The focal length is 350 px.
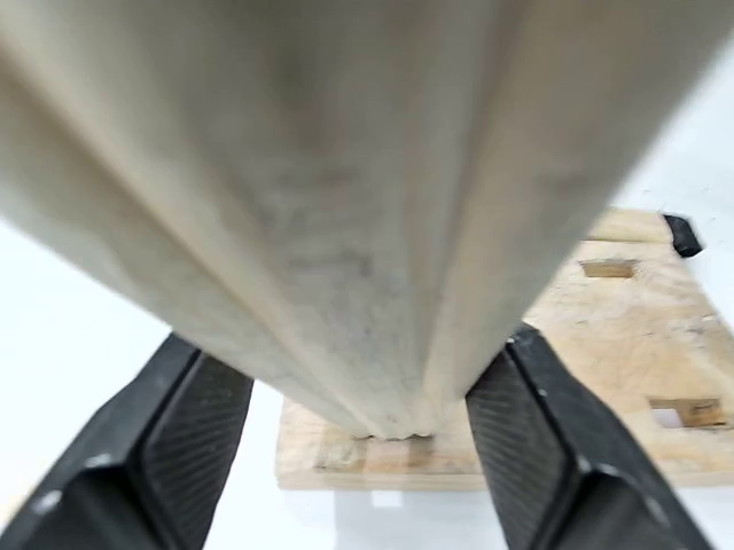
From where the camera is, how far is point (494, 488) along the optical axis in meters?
0.070

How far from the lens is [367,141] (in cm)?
3.2

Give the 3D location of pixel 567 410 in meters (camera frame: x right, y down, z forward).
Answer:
(0.032, 0.019, 0.056)

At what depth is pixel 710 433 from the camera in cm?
12.5

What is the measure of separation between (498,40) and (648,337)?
16.5cm

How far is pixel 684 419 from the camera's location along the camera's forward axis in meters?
0.126

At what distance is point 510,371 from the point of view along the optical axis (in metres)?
0.065

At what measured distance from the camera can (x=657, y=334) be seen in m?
0.148

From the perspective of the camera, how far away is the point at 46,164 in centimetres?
3.3

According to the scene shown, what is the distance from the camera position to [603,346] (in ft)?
0.476

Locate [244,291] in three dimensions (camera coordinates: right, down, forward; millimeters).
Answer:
(-17, 0, 49)

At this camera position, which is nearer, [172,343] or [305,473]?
[172,343]

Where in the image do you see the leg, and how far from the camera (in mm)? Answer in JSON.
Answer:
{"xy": [321, 207], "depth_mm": 37}

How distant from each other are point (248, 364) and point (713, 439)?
164 mm

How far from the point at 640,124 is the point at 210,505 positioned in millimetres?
86

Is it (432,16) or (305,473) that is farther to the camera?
(305,473)

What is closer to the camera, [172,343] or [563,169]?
[563,169]
